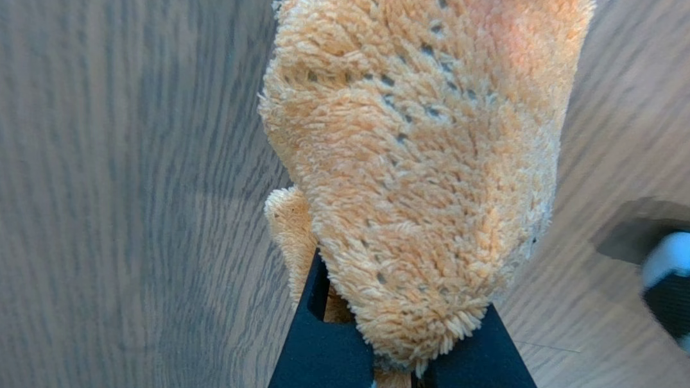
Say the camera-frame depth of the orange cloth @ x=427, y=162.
7 cm

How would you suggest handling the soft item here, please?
Keep a firm grip on the fabric and move it slowly so it doesn't slip or snag.

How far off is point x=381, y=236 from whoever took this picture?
8 cm

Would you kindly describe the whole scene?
A fuzzy, pale orange cloth with small dark spots hangs between the dark jaws of a gripper at the bottom of the view. Beneath it is a surface with a wood-grain pattern, greyish on the left and browner on the right. At the right edge there is a blurry object with pale blue and black parts, with a dark patch beside it.

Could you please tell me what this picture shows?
It shows a fluffy, light orange cloth held by a dark gripper above a wood-grain surface.

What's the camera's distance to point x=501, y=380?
7 cm

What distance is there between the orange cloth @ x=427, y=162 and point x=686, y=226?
18 cm

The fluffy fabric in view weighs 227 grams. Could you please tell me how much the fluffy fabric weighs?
227 grams

